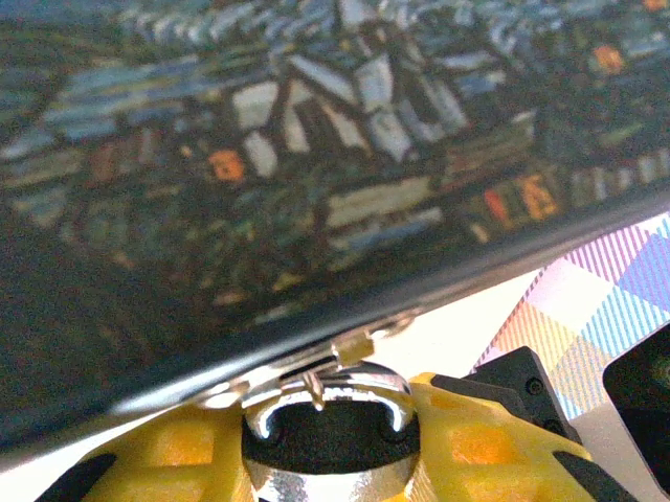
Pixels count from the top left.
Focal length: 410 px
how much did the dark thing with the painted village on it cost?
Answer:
can't tell from a photo
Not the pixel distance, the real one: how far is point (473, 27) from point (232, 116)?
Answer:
1.7 inches.
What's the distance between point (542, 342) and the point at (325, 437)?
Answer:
25.8 inches.
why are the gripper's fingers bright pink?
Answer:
they're not pink, they're yellow with black parts.
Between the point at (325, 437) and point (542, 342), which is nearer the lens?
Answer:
The point at (325, 437).
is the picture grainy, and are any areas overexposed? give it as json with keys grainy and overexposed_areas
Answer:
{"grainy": true, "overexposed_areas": true}
